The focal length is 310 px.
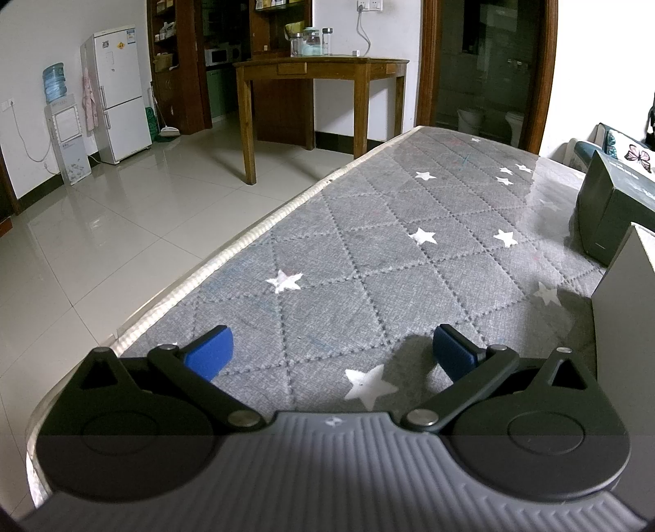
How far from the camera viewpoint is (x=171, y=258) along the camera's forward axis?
1241mm

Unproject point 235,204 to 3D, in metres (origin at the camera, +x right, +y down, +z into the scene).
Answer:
(-0.549, -0.286, 1.629)

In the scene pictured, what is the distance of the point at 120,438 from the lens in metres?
0.043

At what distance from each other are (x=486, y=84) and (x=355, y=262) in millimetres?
3743

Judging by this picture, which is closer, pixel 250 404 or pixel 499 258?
pixel 250 404

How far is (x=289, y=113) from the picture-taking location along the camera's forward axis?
2329mm

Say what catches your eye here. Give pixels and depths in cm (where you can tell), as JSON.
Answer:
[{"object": "fridge", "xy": [119, 90], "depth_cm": 208.1}, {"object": "pale box", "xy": [626, 311]}, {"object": "grey star-patterned table cover", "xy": [409, 262], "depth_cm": 20.8}, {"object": "wooden desk", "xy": [322, 69], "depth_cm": 122.8}, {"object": "dark green box", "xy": [614, 213]}]

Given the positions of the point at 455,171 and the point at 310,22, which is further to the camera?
the point at 310,22

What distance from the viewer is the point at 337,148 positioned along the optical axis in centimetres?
231.4

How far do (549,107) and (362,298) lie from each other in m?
2.023

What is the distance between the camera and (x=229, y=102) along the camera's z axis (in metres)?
3.382

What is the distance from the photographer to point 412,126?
6.395ft

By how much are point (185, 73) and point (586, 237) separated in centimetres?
363.3

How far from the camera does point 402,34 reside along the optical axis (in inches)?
61.95

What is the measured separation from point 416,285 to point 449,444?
145 millimetres

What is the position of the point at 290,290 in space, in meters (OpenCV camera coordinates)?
(-0.027, 0.021, 0.187)

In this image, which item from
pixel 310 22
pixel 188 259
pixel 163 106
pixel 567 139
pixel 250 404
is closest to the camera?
pixel 250 404

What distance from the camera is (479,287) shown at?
187 millimetres
